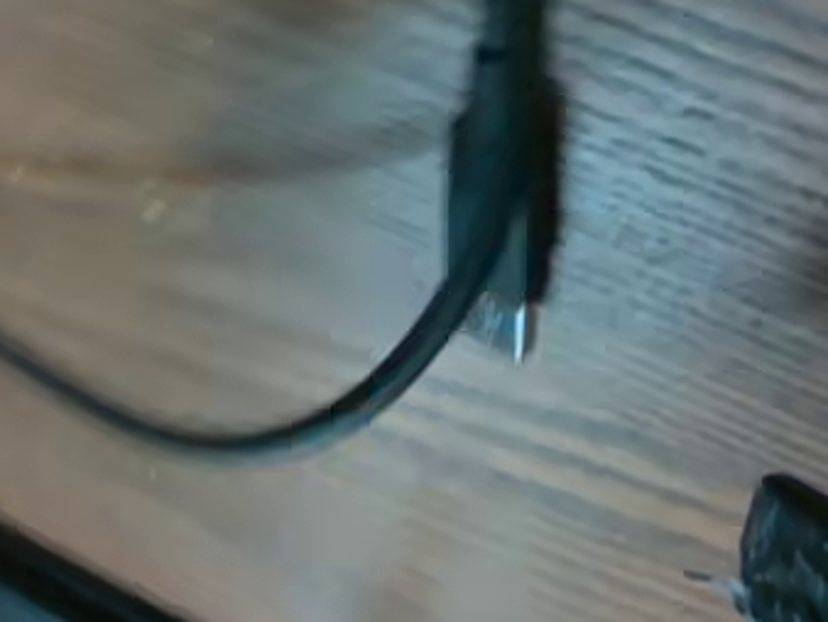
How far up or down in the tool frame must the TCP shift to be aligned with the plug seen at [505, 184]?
up by 30 millimetres

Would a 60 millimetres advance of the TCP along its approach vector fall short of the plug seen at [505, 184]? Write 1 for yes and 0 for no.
0

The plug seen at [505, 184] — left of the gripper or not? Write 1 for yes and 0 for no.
0

